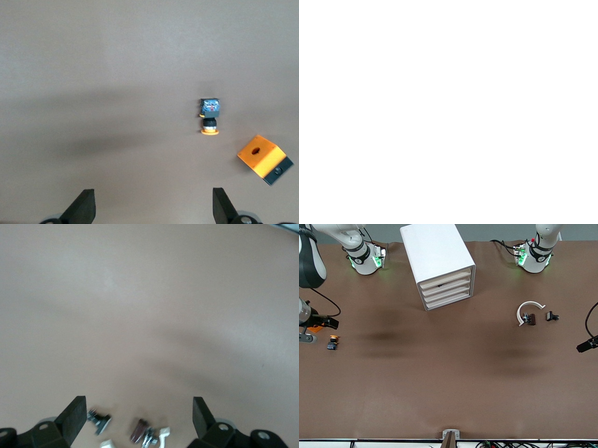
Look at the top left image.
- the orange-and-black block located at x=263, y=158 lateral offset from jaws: 21.2 cm right.
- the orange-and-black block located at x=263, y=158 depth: 41.2 cm.
